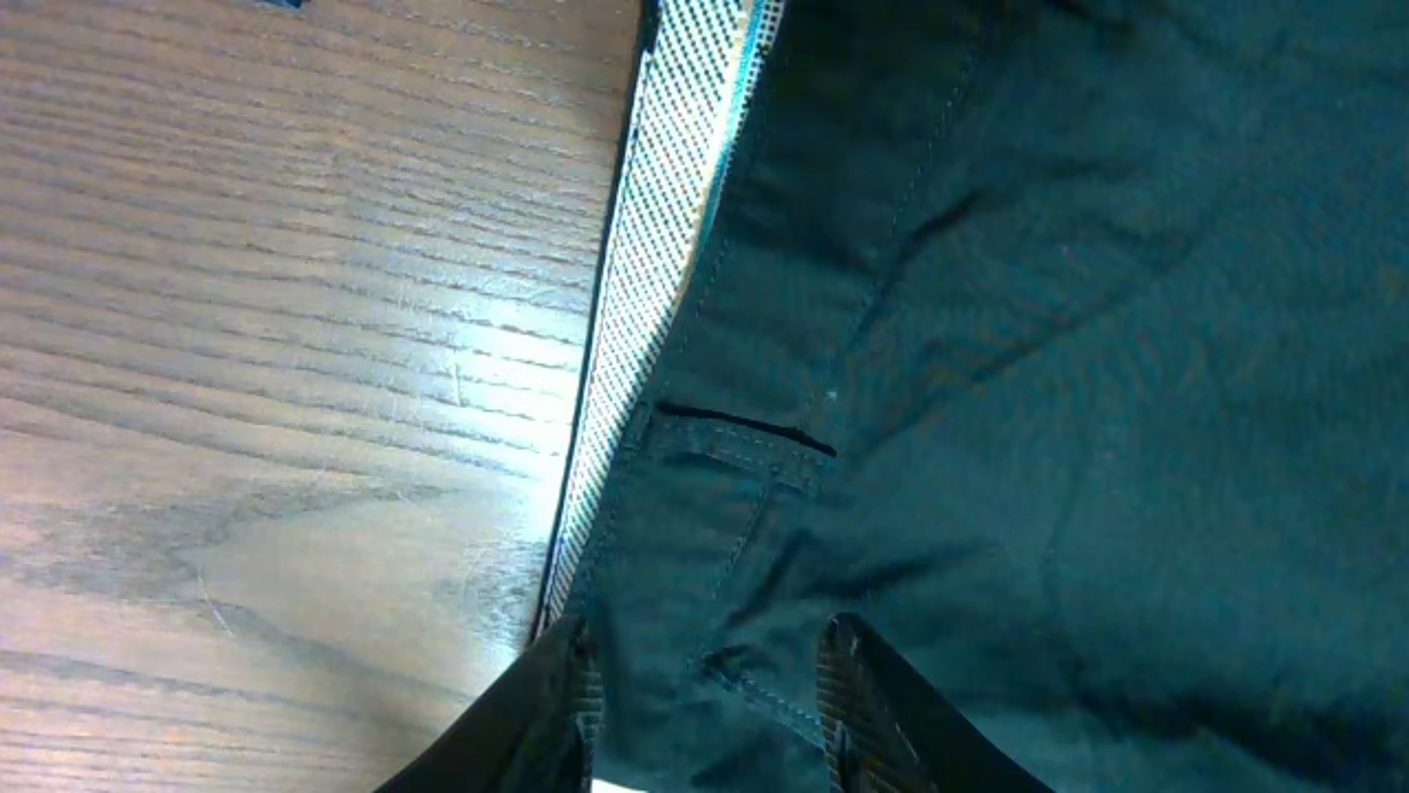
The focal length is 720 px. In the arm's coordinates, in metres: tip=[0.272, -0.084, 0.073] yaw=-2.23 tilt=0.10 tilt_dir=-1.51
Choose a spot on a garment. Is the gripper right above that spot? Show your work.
Garment: at (1020, 428)
Where the gripper would land: (679, 409)
Gap right in the image ≈ 0.086 m
Gap up in the image ≈ -0.007 m
Image right, in the arm's axes = (cos(yaw), sin(yaw)) = (cos(-2.23), sin(-2.23)) = (-0.612, -0.790)
Image up, in the arm's axes = (-sin(yaw), cos(yaw)) = (0.790, -0.612)
Move = gap right · image right + gap up · image up = 0.086 · (-0.612, -0.790) + (-0.007) · (0.790, -0.612) = (-0.058, -0.064) m
Target = tip + move = (0.272, -0.084) + (-0.058, -0.064) = (0.214, -0.148) m
Distance to move = √((-0.058)² + (-0.064)²) = 0.086 m
Lined up (within 0.02 m)? 0.086 ≥ 0.02, so no
